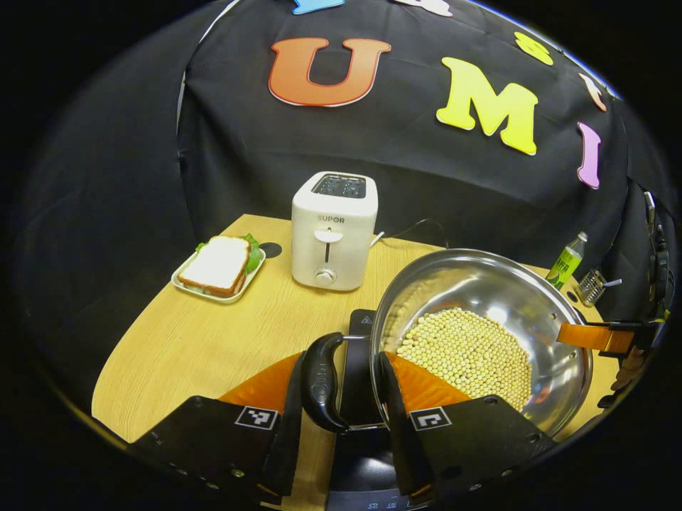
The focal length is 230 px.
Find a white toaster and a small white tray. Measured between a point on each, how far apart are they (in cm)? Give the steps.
White toaster: pixel (335, 201), depth ≈ 27.9 cm
Small white tray: pixel (193, 289), depth ≈ 27.3 cm
Offset across the image ≈ 25.0 cm
Depth offset = 27.9 - 27.3 = 0.6 cm
Total distance = √(offset across the image² + depth offset²) = √(25.0² + 0.6²) = 25.0 cm
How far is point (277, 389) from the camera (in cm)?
8.9
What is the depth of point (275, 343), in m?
0.257
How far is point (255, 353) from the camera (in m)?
0.237
